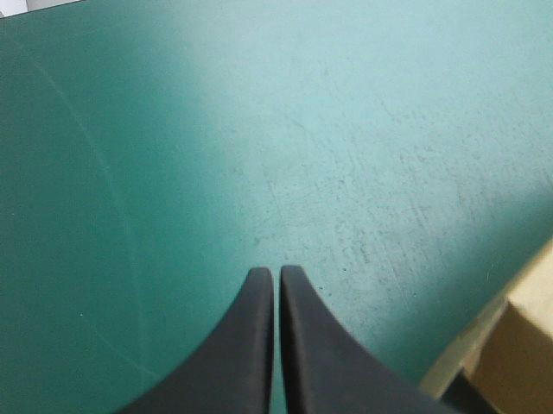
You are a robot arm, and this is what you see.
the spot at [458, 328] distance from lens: 40.3 cm
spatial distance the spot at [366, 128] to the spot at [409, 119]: 5.0 cm
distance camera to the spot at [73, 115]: 48.7 cm
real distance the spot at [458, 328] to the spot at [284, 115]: 28.0 cm
